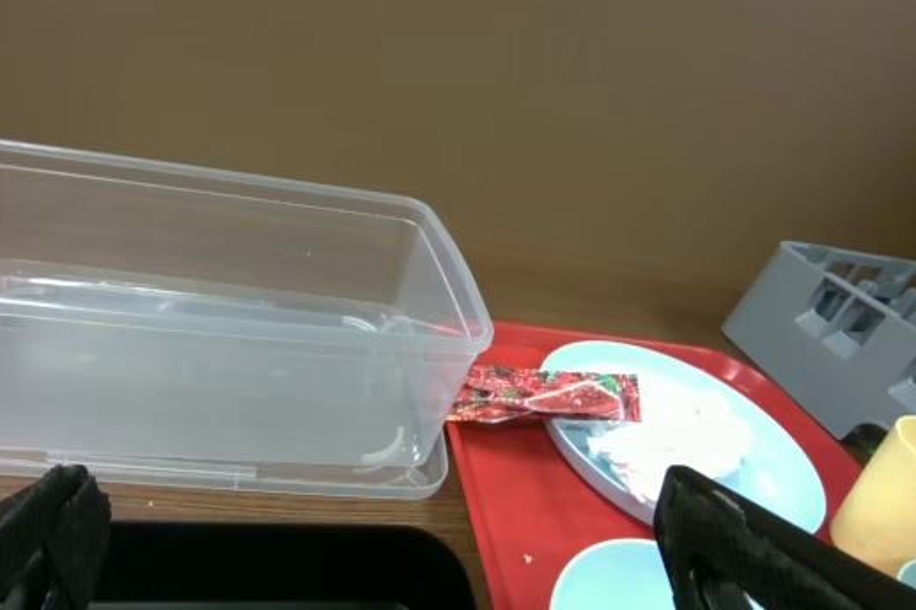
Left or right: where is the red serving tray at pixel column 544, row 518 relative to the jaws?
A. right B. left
A. right

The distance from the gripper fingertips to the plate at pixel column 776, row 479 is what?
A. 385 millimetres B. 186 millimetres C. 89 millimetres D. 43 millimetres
A. 385 millimetres

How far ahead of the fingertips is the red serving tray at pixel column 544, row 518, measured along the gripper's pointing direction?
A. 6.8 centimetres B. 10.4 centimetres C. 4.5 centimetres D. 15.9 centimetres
D. 15.9 centimetres

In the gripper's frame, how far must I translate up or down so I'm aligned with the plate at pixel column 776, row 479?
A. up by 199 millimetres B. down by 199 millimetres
B. down by 199 millimetres

